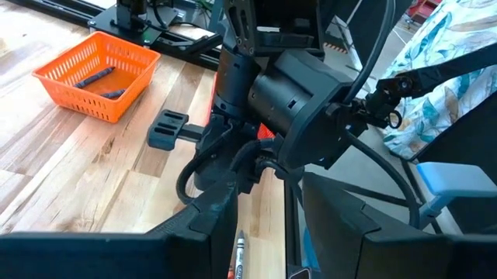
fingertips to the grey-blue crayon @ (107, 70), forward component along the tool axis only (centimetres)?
35.1
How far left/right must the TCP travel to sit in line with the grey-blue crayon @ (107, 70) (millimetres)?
left 258
